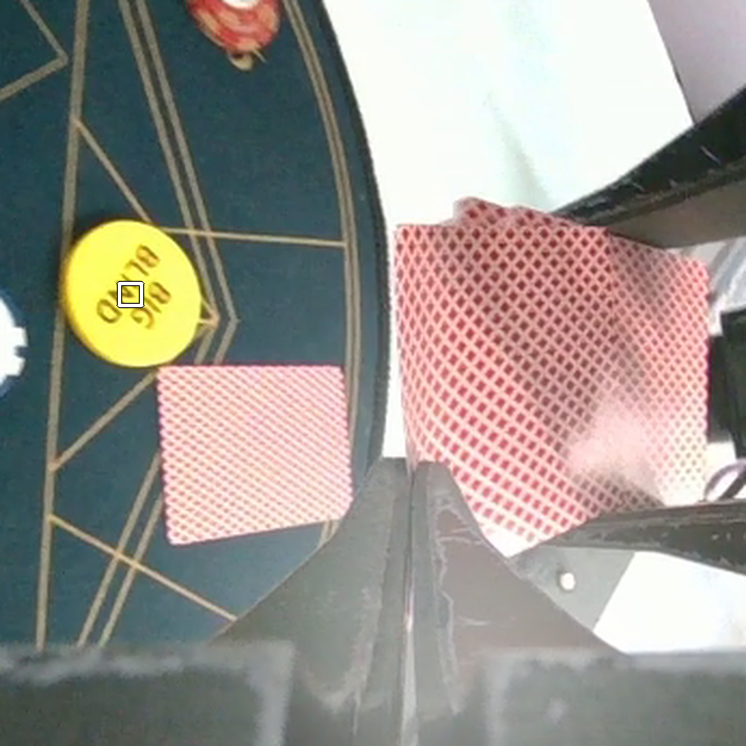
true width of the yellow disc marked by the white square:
51 mm
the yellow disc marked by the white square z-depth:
316 mm
